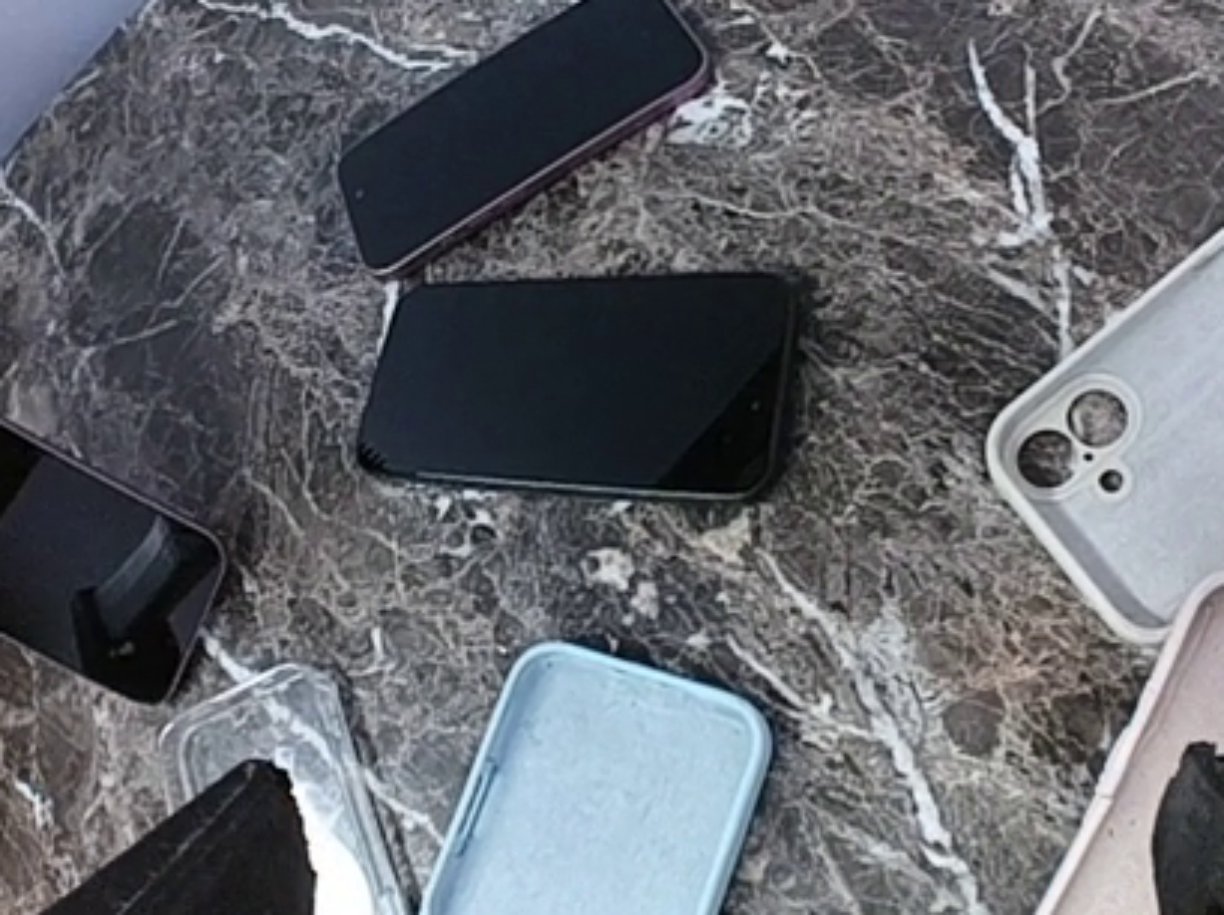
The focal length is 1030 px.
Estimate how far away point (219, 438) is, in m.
0.35
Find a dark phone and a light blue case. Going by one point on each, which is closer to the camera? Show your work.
Dark phone: at (603, 70), depth ≈ 36.7 cm
Light blue case: at (597, 832), depth ≈ 24.6 cm
Comparison: 24.6 < 36.7
Answer: light blue case
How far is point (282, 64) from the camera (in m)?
0.45
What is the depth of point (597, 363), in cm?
31.0
